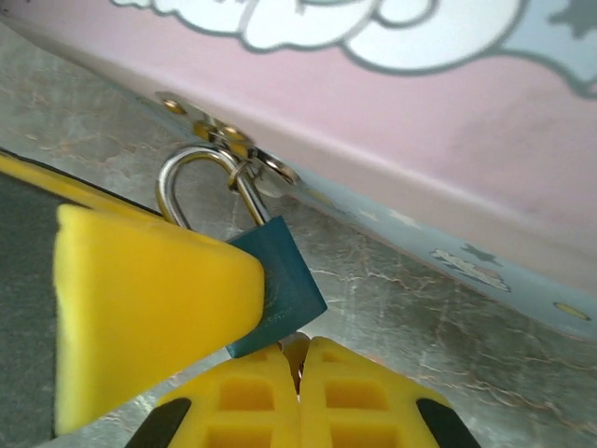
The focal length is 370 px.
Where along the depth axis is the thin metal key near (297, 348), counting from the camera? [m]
The thin metal key near (297, 348) appears at a camera distance of 0.085 m.
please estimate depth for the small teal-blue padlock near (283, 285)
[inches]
The small teal-blue padlock near (283, 285) sits 3.2 in from the camera.
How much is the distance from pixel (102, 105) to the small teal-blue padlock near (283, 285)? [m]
The distance of pixel (102, 105) from the small teal-blue padlock near (283, 285) is about 0.203 m.
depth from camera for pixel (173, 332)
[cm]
From the lens, pixel (173, 332) is about 6.2 cm away.
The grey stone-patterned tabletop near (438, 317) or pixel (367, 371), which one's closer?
Looking at pixel (367, 371) and the grey stone-patterned tabletop near (438, 317), what sits nearer the lens is pixel (367, 371).
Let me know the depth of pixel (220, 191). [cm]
In this image, the depth of pixel (220, 191) is roughly 17.4 cm.
